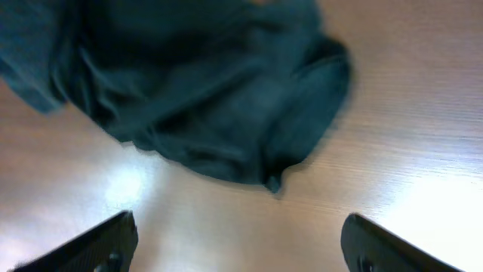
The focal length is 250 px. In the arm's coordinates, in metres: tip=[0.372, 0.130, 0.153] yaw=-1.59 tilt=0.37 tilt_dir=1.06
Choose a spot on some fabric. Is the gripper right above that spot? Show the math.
Fabric: at (207, 78)
Where the gripper would land: (292, 131)
Error right in the image ≈ -0.086 m
Error up in the image ≈ 0.050 m
Image right, in the arm's axes = (cos(yaw), sin(yaw)) = (cos(-1.59), sin(-1.59)) = (-0.019, -1.000)
Image up, in the arm's axes = (-sin(yaw), cos(yaw)) = (1.000, -0.019)
Move = error right · image right + error up · image up = -0.086 · (-0.019, -1.000) + 0.050 · (1.000, -0.019) = (0.052, 0.085) m
New position = tip + move = (0.372, 0.130) + (0.052, 0.085) = (0.424, 0.215) m
Distance to move = √(0.052² + 0.085²) = 0.100 m
Lined up (within 0.02 m)? 0.100 ≥ 0.02, so no
